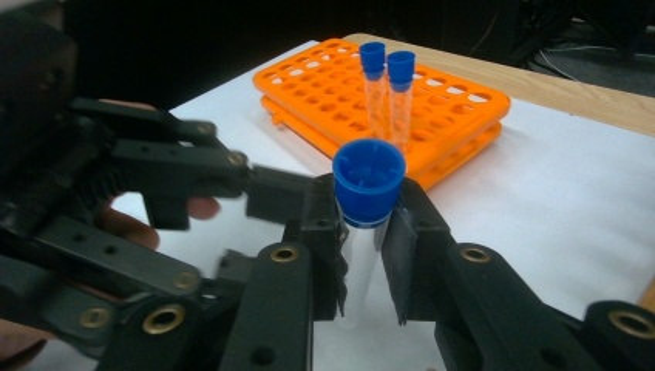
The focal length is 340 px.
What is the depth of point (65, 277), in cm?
9.6
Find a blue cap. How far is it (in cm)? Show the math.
Location: (400, 57)
Edges: (401, 51), (401, 91)
Apparent span = 91 - 51 = 40 px
Real span ≈ 2.2 cm
Depth = focal length · real span / apparent span = 340 · 2.2 / 40 = 18.7 cm
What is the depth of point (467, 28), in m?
1.368
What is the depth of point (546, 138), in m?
0.288
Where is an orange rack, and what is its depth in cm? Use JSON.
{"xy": [309, 85], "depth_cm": 33.6}
